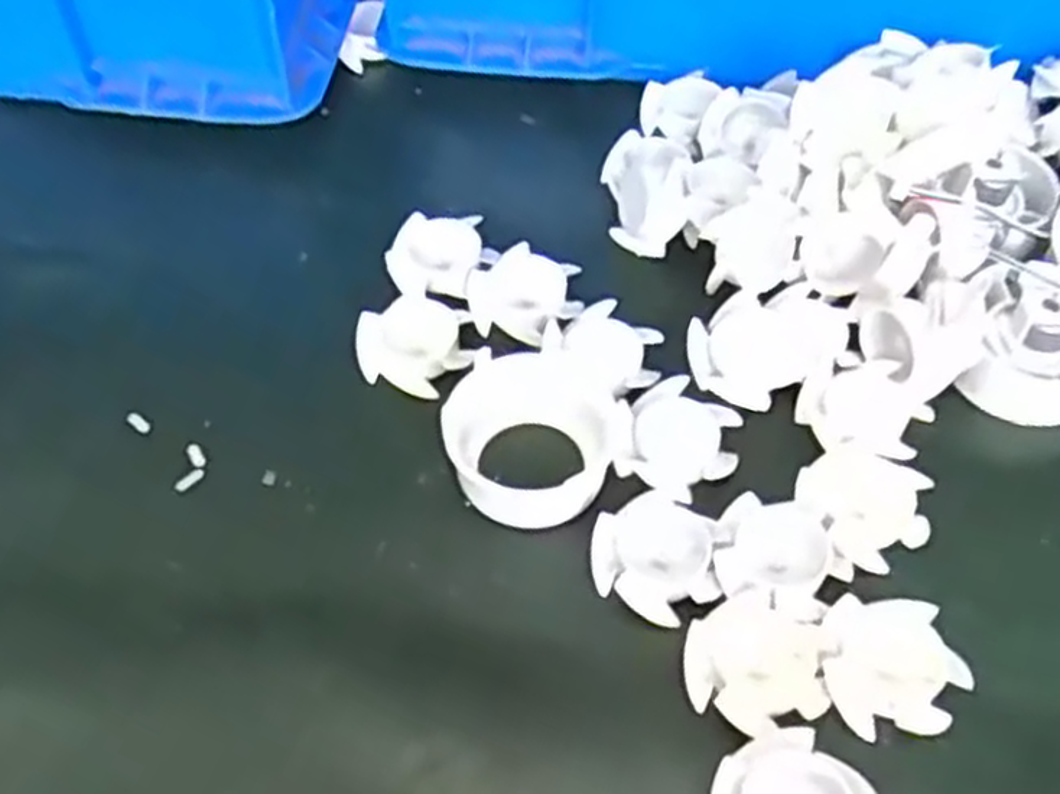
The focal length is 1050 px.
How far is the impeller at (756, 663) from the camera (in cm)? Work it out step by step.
Endpoints: (682, 663), (820, 663)
Real size ≈ 3.9 cm
Size in pixels = 820 - 682 = 138 px
Distance = focal length × real size / size in pixels = 1050 × 3.9 / 138 = 29.7 cm
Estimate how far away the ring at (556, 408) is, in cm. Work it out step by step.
Endpoints: (440, 429), (623, 429)
Real size ≈ 5.9 cm
Size in pixels = 623 - 440 = 183 px
Distance = focal length × real size / size in pixels = 1050 × 5.9 / 183 = 33.9 cm
